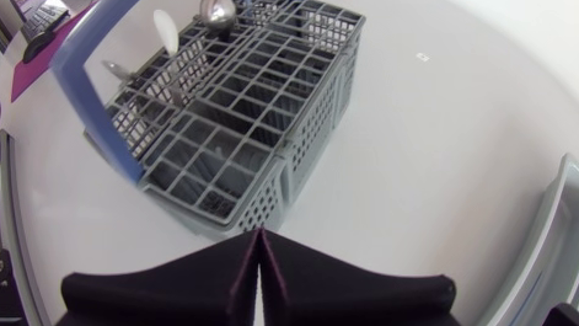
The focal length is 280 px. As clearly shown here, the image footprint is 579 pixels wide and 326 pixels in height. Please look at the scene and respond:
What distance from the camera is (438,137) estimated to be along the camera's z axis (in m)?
0.299

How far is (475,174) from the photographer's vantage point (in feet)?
0.894

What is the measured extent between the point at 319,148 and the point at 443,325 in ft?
0.762

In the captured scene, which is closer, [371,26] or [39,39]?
[371,26]

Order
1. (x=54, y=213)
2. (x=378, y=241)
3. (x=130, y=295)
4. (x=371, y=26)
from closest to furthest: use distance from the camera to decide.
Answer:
(x=130, y=295) < (x=378, y=241) < (x=54, y=213) < (x=371, y=26)

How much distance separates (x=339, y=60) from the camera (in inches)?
8.44

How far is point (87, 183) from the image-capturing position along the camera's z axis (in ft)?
0.937

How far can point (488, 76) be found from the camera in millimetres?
352

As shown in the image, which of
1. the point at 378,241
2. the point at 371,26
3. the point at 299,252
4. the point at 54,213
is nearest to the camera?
the point at 299,252

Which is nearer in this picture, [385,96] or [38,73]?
[385,96]

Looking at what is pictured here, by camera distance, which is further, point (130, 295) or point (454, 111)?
point (454, 111)

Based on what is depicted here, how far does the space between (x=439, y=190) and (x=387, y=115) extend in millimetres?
107

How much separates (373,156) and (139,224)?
0.258 metres

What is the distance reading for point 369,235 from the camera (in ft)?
0.814

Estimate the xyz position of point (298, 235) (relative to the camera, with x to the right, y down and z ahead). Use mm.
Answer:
(9, 66, 251)

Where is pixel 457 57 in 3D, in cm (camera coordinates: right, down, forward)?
(27.8, -16.9, 37.2)

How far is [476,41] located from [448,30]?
6.1 centimetres

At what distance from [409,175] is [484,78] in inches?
9.73

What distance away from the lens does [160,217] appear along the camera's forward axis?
10.36 inches

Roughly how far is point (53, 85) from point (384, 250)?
63.1 centimetres

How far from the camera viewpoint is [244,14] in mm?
236

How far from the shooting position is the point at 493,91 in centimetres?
33.6

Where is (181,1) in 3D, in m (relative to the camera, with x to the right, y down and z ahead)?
(-0.225, -0.348, 0.496)
